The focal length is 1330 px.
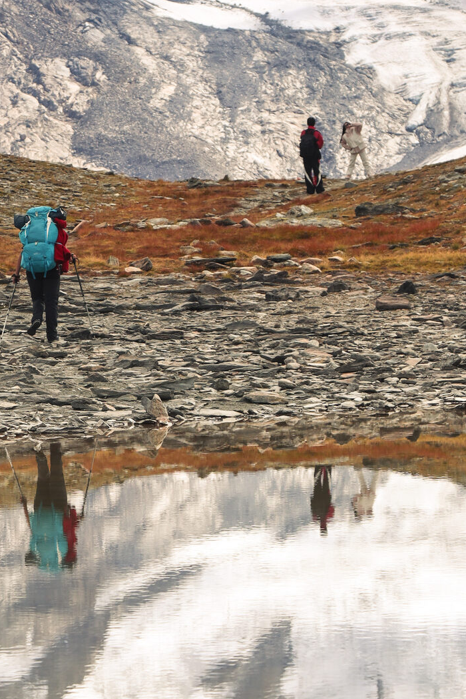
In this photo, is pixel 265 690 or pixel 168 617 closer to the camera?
pixel 265 690

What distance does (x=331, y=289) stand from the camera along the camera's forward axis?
31.2 meters

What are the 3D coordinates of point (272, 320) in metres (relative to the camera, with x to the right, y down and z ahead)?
(0.79, -0.59, 27.16)

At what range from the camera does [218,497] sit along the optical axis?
40.2 feet

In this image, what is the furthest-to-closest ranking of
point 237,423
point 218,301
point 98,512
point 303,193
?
point 303,193 → point 218,301 → point 237,423 → point 98,512

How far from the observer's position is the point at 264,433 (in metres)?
16.7

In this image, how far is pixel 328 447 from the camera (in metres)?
15.4

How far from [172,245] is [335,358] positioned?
23628mm

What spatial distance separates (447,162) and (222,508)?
4409cm

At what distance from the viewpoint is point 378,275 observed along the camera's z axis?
111 feet

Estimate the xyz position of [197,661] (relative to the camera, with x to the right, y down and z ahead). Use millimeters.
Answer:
(-195, 1685, 7215)

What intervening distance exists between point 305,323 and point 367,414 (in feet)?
27.9

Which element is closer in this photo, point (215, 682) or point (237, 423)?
point (215, 682)

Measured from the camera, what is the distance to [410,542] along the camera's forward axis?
10.1 metres

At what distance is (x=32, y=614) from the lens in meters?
8.23

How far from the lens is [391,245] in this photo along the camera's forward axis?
40.5 meters

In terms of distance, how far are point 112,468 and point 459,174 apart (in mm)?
39536

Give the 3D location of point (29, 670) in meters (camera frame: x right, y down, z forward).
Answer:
(-1.09, 1.72, 7.07)

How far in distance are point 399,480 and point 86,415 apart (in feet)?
20.7

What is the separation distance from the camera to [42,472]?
14.0 metres

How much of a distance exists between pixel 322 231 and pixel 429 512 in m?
34.5

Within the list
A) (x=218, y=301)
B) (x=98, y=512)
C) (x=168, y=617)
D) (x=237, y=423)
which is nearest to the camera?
(x=168, y=617)

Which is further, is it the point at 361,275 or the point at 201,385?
the point at 361,275
